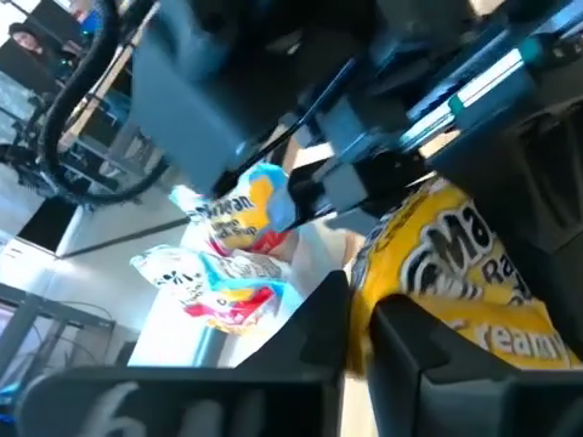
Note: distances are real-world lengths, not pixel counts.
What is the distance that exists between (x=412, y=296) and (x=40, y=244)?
5628mm

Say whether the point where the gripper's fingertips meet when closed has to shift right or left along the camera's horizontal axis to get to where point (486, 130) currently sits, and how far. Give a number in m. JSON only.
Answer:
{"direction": "right", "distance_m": 0.033}

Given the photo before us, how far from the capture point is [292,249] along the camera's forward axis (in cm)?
30.6

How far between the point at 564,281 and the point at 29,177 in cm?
549.9

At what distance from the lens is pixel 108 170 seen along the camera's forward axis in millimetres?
3846

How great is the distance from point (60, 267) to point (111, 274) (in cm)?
175.5

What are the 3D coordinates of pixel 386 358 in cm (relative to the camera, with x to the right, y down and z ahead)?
(1.8, 2.7, 7.4)

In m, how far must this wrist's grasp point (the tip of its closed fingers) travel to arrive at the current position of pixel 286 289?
0.179

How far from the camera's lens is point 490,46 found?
9.4cm

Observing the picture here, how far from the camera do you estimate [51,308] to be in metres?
2.879

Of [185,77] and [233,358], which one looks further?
[233,358]

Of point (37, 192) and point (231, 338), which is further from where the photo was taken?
point (37, 192)

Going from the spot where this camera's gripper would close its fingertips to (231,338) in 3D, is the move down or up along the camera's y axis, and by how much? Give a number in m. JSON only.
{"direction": "down", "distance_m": 0.095}

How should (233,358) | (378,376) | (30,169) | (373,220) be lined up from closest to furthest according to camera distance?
(378,376)
(373,220)
(233,358)
(30,169)

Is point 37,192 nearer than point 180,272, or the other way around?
point 180,272

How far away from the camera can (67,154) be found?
11.812ft

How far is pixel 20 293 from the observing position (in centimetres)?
282.2

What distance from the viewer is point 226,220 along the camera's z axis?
0.325m

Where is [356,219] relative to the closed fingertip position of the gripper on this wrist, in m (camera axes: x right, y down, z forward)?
(0.007, -0.020, 0.039)

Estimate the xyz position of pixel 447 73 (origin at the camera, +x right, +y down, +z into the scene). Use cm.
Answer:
(4.3, -4.0, 10.5)

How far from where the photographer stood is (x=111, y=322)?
292.0 cm

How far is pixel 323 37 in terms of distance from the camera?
3.90 inches

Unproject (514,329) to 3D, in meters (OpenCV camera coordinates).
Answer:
(0.061, 0.030, 0.102)

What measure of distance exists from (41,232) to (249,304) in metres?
5.405

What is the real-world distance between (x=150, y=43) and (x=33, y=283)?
17.324 feet

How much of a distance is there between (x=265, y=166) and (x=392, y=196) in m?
0.157

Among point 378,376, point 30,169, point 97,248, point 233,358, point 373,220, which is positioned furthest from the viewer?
point 30,169
